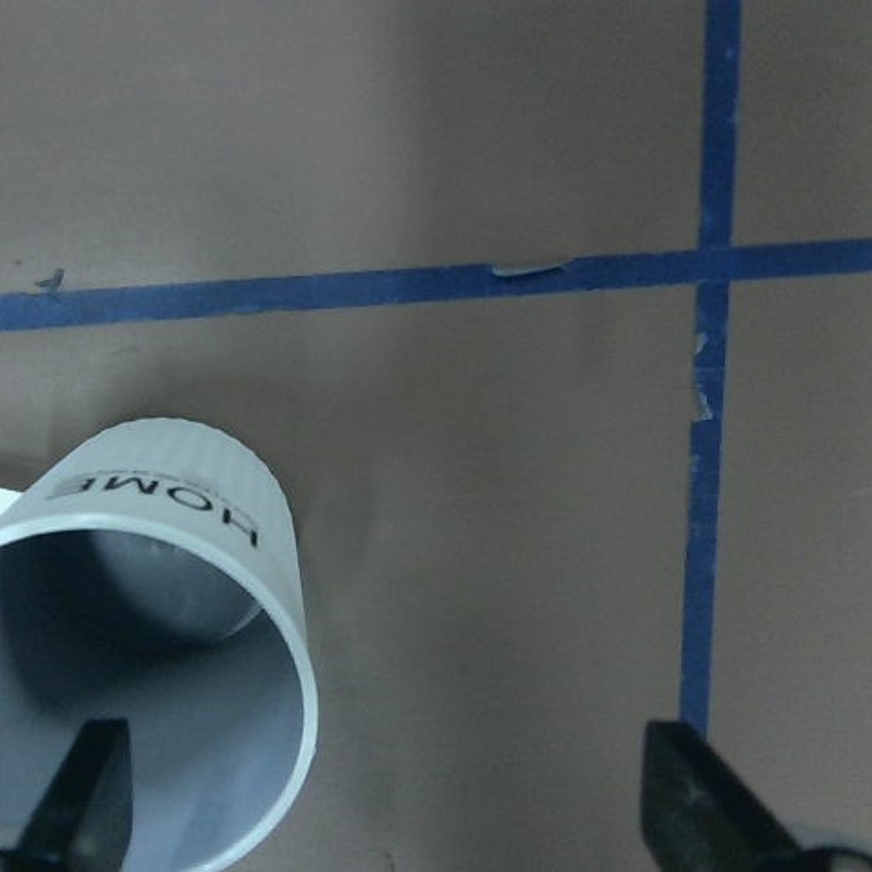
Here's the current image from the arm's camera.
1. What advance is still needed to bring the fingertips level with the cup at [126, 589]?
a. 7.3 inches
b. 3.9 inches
b
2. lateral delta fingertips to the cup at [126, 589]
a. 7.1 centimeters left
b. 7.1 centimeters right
a
